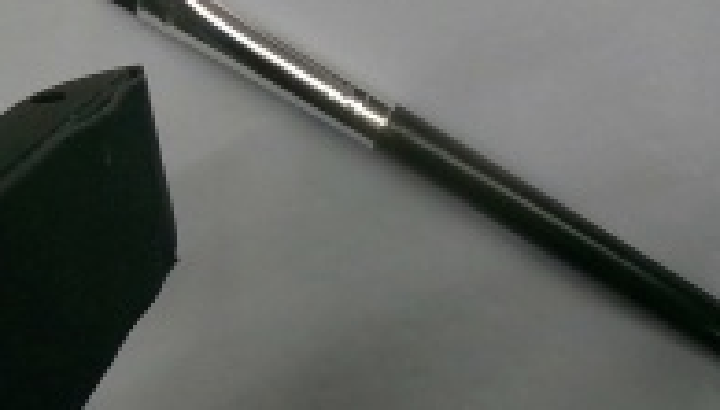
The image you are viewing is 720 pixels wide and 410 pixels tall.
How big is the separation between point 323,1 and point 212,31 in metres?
0.017

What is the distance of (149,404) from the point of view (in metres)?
0.125

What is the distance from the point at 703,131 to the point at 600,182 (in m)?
0.017

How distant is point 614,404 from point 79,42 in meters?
0.095

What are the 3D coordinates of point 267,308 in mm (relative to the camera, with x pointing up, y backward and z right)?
(-15, -122, -13)

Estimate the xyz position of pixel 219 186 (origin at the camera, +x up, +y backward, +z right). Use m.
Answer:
(0.003, -0.122, -0.020)

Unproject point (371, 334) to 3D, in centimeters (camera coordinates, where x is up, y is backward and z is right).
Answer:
(-1.9, -12.1, 0.2)

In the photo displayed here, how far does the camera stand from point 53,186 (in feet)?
0.243

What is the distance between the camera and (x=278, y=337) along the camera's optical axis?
0.122 m

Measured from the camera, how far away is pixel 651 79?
0.114 metres

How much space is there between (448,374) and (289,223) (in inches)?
1.28

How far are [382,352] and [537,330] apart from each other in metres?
0.023

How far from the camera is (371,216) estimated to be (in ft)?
0.393

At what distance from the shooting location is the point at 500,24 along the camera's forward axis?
0.116 meters

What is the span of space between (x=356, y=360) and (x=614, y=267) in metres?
0.041

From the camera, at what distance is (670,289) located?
11.5cm

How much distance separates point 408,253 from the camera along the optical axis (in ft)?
0.392

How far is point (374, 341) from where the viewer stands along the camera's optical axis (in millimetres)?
121
